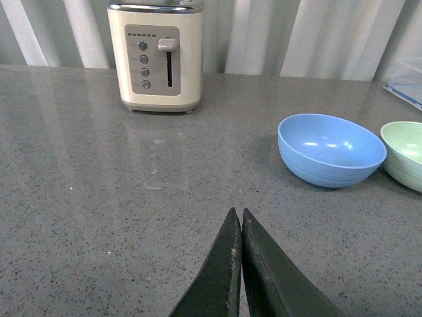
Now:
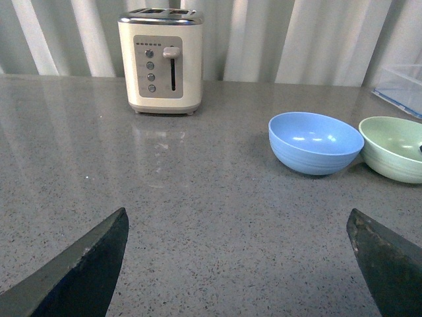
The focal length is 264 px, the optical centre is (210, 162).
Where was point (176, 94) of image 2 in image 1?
[173, 91]
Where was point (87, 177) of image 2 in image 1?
[71, 188]
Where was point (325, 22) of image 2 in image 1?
[336, 10]
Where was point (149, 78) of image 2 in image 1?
[143, 73]
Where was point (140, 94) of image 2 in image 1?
[133, 91]
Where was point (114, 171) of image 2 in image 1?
[102, 180]
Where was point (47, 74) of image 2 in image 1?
[35, 64]
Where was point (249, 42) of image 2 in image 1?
[253, 32]
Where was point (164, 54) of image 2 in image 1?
[159, 47]
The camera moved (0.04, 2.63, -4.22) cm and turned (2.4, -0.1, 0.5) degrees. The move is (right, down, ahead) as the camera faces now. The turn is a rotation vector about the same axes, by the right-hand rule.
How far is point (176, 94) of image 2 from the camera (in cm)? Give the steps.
Same point in image 1: (173, 91)
Lens distortion: small
Without the rotation = (173, 91) rotated by (-2.4, 0.1, -0.5) degrees = (173, 103)
Parallax in y = 103 - 94 = 9 px, too small to triangulate
Depth by eye ~ 50.4 cm
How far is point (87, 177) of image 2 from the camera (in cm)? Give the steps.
Same point in image 1: (71, 188)
Lens distortion: small
Without the rotation = (71, 188) rotated by (-2.4, 0.1, -0.5) degrees = (71, 200)
Parallax in y = 200 - 177 = 23 px
Pixels from centre = 200 - 162 = 38 px
Depth = (focal length * move down - pixels from centre * move ahead) / parallax = (264 * 2.63 - 38 * (-4.22)) / 23 = (694.32 - (-160.36)) / 23 = 854.68 / 23 = 37.2 cm
